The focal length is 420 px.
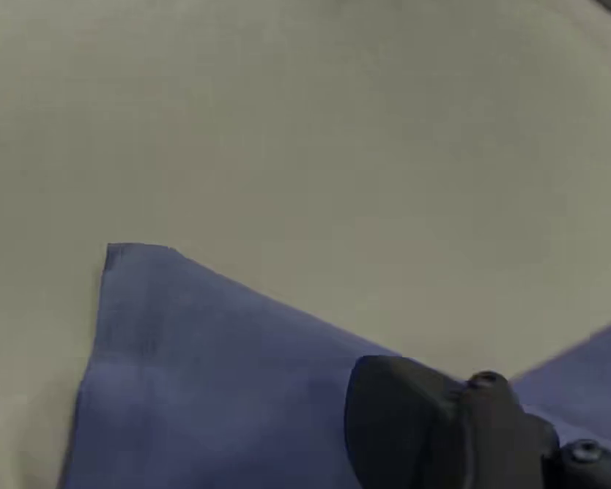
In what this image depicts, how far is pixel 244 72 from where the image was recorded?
22.2cm

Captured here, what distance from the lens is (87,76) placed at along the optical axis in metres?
0.191

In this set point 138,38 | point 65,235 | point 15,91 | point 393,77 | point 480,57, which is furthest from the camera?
point 480,57

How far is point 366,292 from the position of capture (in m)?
0.161

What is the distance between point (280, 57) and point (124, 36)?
100mm

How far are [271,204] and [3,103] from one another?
0.150m

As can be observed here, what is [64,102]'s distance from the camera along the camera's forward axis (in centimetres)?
17.6

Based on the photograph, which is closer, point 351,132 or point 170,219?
point 170,219

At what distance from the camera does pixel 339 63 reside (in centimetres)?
25.0

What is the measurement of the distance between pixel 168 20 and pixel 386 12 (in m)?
0.187

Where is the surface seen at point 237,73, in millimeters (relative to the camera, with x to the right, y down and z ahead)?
(-35, -96, 220)

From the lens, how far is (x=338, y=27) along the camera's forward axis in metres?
0.282

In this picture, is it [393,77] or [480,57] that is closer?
[393,77]

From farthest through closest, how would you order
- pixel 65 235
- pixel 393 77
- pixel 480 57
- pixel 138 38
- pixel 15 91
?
1. pixel 480 57
2. pixel 393 77
3. pixel 138 38
4. pixel 15 91
5. pixel 65 235

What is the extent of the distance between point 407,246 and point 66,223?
0.140 m

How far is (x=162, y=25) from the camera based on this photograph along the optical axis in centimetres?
23.6

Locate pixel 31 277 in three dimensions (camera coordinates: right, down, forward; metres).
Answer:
(-0.094, 0.015, 0.125)

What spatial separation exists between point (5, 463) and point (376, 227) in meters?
0.162

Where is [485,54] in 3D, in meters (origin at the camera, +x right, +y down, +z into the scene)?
(0.163, -0.148, 0.318)

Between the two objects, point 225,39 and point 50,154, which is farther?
point 225,39

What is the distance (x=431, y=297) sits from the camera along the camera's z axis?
167 millimetres

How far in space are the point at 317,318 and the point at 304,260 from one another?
0.025m

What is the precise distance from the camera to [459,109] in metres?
0.253
